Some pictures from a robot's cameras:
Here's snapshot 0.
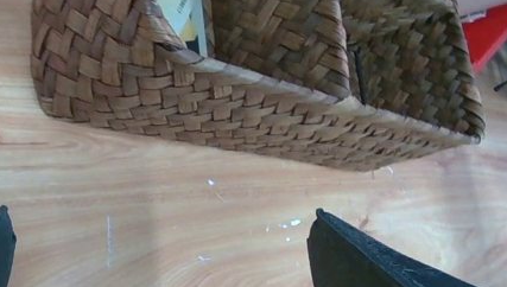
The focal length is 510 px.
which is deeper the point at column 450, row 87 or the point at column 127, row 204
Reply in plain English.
From the camera's viewpoint, the farther of the point at column 450, row 87 and the point at column 127, row 204 is the point at column 450, row 87.
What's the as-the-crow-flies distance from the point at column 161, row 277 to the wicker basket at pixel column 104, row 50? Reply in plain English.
The straight-line distance between the point at column 161, row 277 and the wicker basket at pixel column 104, row 50 is 11 centimeters.
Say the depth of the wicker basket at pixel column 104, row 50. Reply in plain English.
The depth of the wicker basket at pixel column 104, row 50 is 17 centimeters.
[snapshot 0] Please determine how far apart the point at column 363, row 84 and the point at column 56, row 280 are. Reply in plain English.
The real-world distance between the point at column 363, row 84 and the point at column 56, row 280 is approximately 28 centimeters.
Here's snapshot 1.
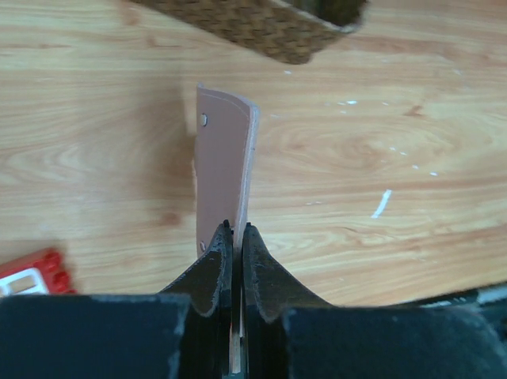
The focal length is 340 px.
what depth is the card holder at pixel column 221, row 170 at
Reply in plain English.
The estimated depth of the card holder at pixel column 221, row 170 from the camera is 14 centimeters.
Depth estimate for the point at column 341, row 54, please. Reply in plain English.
Looking through the camera, the point at column 341, row 54 is about 32 centimeters away.
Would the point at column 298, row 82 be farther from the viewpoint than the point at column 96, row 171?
yep
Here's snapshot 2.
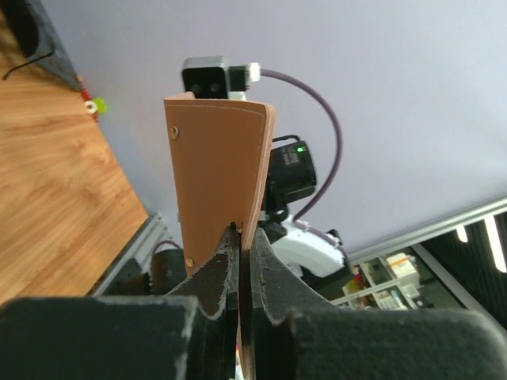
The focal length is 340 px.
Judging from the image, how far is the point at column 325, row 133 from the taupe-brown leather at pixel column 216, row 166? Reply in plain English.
The point at column 325, row 133 and the taupe-brown leather at pixel column 216, row 166 sit about 66 centimeters from each other.
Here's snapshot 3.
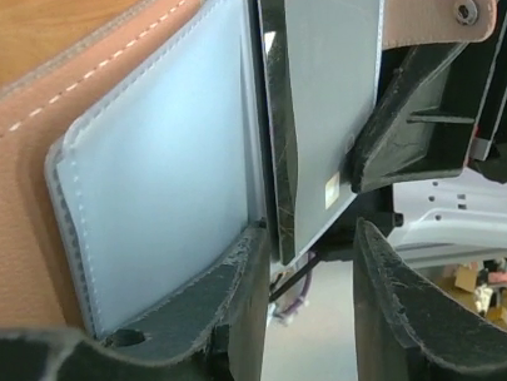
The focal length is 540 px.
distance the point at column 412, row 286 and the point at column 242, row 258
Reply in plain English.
The distance separating the point at column 412, row 286 and the point at column 242, row 258 is roughly 3 centimeters.
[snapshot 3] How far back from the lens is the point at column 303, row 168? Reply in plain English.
The depth of the point at column 303, row 168 is 15 centimeters.
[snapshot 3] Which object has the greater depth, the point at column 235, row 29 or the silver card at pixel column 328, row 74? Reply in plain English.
Between the point at column 235, row 29 and the silver card at pixel column 328, row 74, the greater distance from the camera belongs to the silver card at pixel column 328, row 74.
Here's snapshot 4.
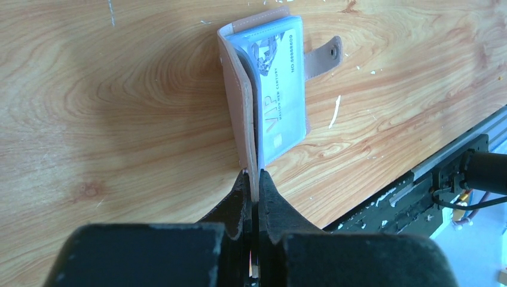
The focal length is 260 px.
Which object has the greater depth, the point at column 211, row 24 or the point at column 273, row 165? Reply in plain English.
Looking at the point at column 211, row 24 and the point at column 273, row 165, the one further back is the point at column 273, row 165.
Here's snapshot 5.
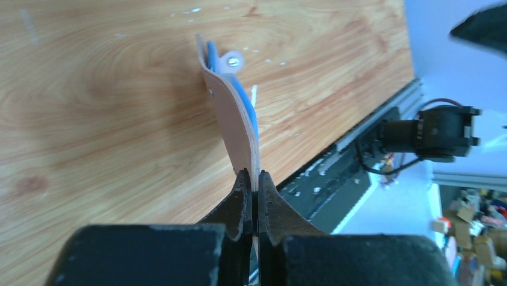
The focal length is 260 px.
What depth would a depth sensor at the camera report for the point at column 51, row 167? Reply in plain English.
From where the picture was taken, the point at column 51, row 167 is about 18 centimeters away.
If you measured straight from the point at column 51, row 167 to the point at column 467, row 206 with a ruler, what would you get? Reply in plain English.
distance from the point at column 51, row 167 to the point at column 467, row 206 is roughly 463 centimeters
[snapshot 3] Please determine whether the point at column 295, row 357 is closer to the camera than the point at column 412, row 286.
nope
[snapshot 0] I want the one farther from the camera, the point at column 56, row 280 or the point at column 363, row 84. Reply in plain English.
Comparing the point at column 56, row 280 with the point at column 363, row 84, the object at greater depth is the point at column 363, row 84.
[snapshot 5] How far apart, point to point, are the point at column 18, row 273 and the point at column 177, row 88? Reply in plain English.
Measured point to point, the point at column 18, row 273 and the point at column 177, row 88 are 17 centimeters apart.
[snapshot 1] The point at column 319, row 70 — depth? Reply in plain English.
The camera depth at the point at column 319, row 70 is 31 centimeters.
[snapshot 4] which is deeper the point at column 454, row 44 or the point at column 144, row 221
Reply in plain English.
Comparing the point at column 454, row 44 with the point at column 144, row 221, the object at greater depth is the point at column 454, row 44.
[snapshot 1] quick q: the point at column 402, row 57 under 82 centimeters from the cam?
yep
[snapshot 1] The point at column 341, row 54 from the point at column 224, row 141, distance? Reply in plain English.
A string stretched from the point at column 341, row 54 to the point at column 224, row 141 would measure 22 centimeters.
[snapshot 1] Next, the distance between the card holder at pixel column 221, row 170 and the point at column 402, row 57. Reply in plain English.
The real-world distance between the card holder at pixel column 221, row 170 and the point at column 402, row 57 is approximately 28 centimeters.
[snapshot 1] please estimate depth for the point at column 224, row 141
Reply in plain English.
Measured from the camera, the point at column 224, row 141 is 14 centimeters away.
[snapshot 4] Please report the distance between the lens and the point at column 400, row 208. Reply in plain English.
The camera is separated from the point at column 400, row 208 by 34 centimeters.
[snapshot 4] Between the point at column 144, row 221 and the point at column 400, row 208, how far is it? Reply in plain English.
The point at column 400, row 208 and the point at column 144, row 221 are 32 centimeters apart.
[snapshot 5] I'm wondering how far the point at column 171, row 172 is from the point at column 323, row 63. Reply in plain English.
The segment joining the point at column 323, row 63 and the point at column 171, row 172 has a length of 28 centimeters.
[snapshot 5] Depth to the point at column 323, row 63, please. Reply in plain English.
The range from the camera to the point at column 323, row 63 is 39 centimeters.
